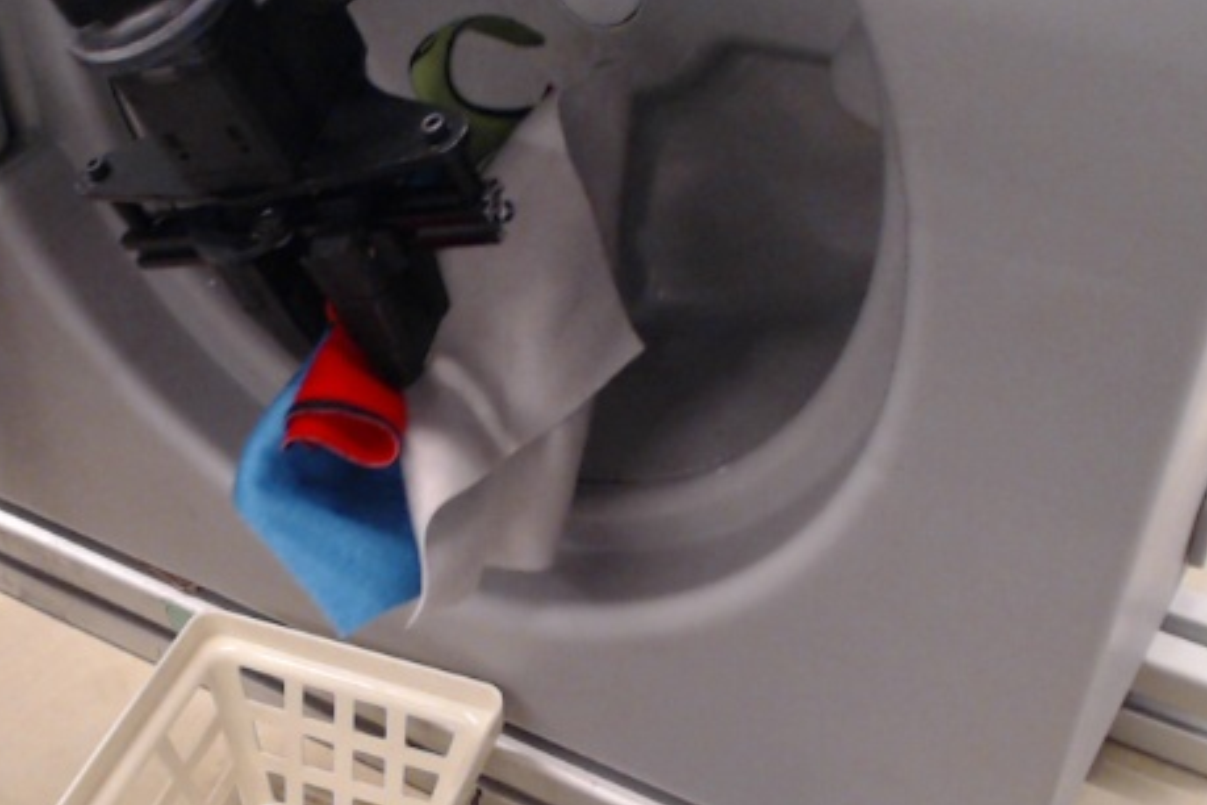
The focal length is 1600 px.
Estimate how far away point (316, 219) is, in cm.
36.1
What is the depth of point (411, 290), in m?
0.384
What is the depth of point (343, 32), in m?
0.350
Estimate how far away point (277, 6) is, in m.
0.328
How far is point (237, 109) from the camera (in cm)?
32.2
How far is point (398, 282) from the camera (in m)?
0.361
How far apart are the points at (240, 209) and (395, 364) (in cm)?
5.7
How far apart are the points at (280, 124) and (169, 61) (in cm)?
3.2
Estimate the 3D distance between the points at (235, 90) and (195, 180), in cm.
3.2
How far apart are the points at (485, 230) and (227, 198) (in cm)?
5.7
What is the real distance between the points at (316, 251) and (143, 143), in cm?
5.3
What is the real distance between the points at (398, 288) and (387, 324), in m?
0.011
